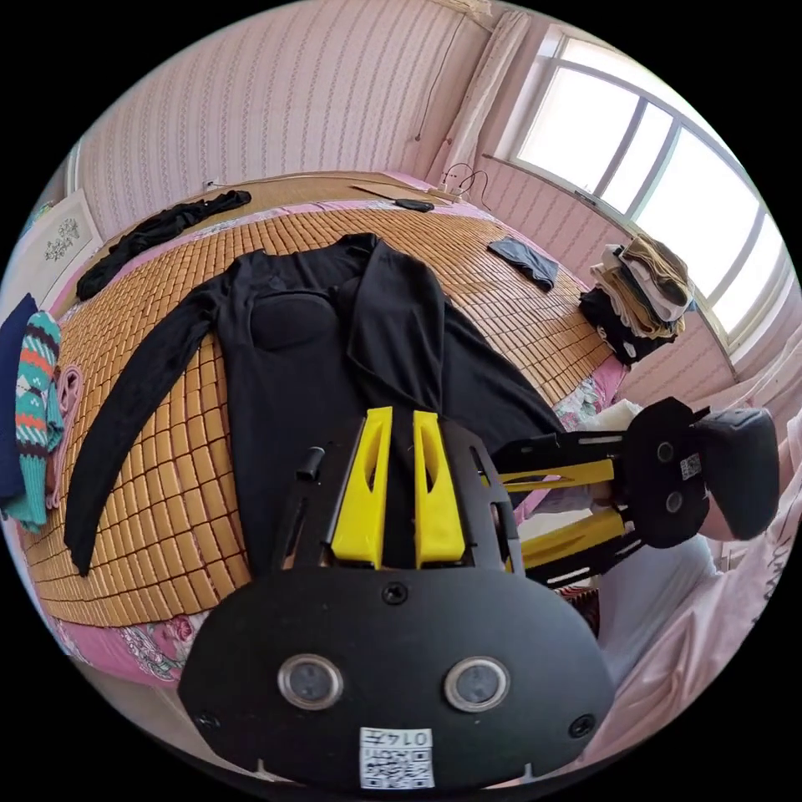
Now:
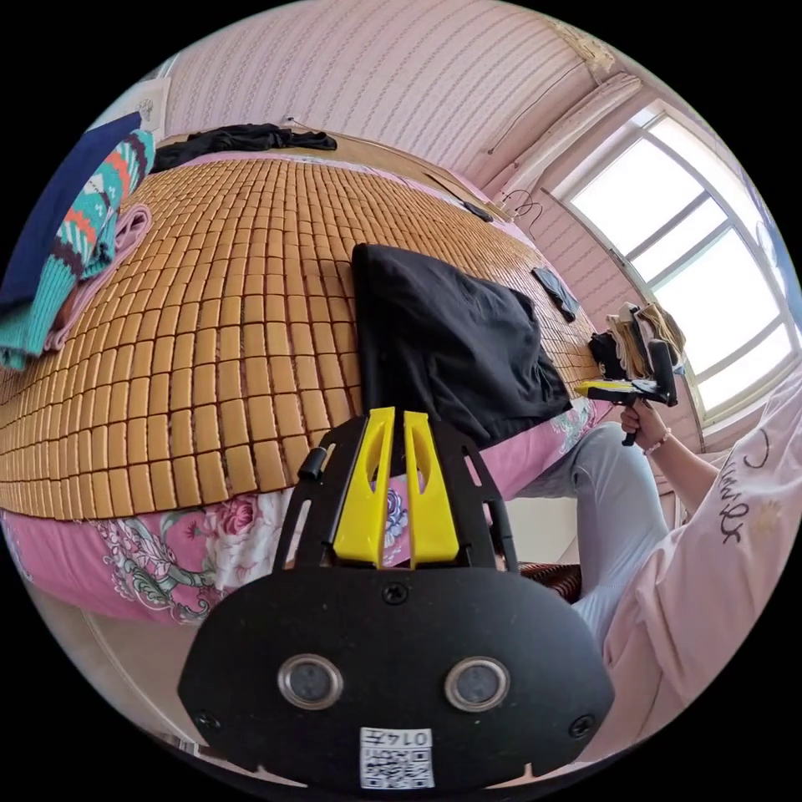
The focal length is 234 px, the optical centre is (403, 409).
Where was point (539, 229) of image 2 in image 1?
[495, 198]
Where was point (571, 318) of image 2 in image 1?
[548, 286]
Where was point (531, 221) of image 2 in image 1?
[481, 192]
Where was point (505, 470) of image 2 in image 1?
hidden
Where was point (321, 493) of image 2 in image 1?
on the gripper
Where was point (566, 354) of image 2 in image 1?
[548, 337]
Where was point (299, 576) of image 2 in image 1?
on the gripper
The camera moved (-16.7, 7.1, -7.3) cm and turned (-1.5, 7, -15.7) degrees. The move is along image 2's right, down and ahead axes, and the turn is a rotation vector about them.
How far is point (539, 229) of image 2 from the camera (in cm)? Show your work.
Same point in image 1: (495, 198)
Lens distortion: too large to triangulate
Estimated depth ≈ 149.7 cm
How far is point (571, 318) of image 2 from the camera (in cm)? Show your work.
Same point in image 1: (548, 286)
Lens distortion: too large to triangulate
Estimated depth ≈ 72.9 cm
